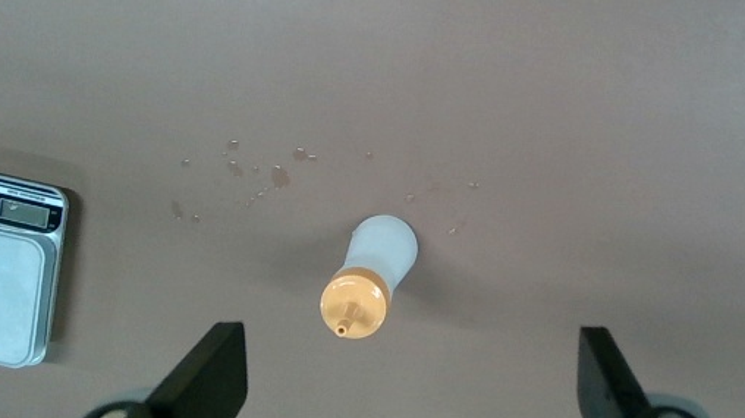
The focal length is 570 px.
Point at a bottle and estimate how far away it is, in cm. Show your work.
Pixel: (383, 247)
Edge pixels: (344, 264), (393, 290)
Size in pixels = sqrt((393 - 344)^2 + (290 - 264)^2) = 55 px
Actual size ≈ 4.7 cm
Distance from the camera = focal length * actual size / size in pixels = 570 * 4.7 / 55 = 48.7 cm
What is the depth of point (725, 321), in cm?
59.9
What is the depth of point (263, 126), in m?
0.601
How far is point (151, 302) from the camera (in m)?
0.627
